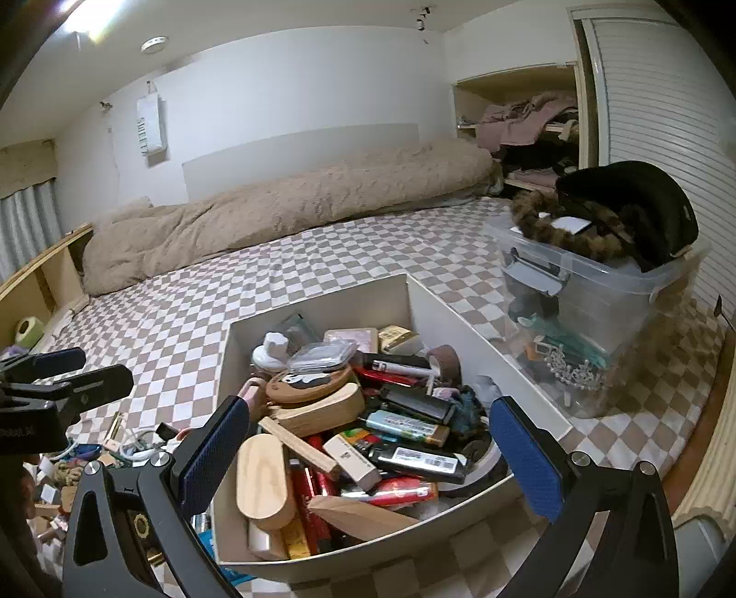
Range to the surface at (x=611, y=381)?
Approximately 22.9 cm
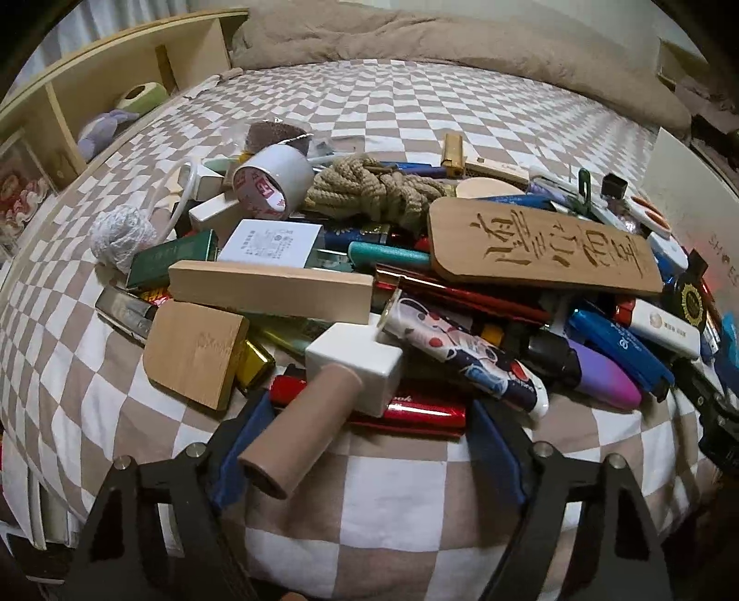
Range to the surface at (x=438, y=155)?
Approximately 23.3 cm
